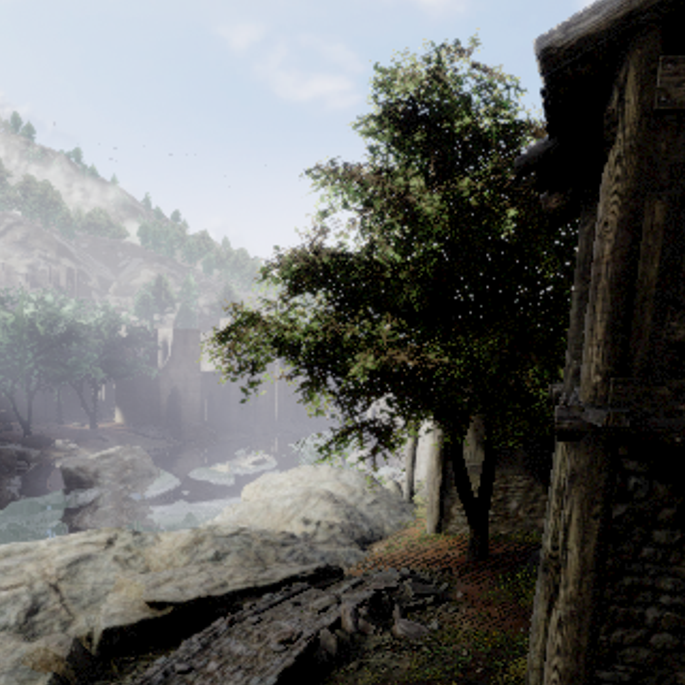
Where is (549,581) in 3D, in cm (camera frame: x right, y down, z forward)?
(259, 299, 796)

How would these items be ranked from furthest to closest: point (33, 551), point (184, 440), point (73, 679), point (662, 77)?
point (184, 440), point (33, 551), point (73, 679), point (662, 77)

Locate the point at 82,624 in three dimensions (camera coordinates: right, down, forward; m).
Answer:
(-5.89, 6.54, 15.61)

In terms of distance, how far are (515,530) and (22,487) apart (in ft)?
112

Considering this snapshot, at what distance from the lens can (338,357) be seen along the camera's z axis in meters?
15.5

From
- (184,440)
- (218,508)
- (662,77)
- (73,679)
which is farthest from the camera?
(184,440)

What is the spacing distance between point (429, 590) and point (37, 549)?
32.8 ft

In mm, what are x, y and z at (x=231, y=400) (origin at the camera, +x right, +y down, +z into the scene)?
(-12184, 7069, 79236)

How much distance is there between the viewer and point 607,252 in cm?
593

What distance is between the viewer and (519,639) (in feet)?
39.0

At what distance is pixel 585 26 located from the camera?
5.91 metres

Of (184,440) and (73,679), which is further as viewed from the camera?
(184,440)

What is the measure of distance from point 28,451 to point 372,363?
41.8 m

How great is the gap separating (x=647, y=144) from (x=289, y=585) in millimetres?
13633

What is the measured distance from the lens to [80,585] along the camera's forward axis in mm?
16753

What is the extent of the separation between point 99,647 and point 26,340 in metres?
46.4

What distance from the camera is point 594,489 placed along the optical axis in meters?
5.80

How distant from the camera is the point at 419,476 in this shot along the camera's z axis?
41.5 metres

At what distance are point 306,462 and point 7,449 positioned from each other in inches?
1068

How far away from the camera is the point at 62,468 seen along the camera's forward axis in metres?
41.0

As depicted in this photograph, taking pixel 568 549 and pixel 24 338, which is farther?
pixel 24 338

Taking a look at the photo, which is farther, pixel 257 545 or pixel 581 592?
pixel 257 545

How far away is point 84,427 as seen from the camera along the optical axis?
6552 centimetres
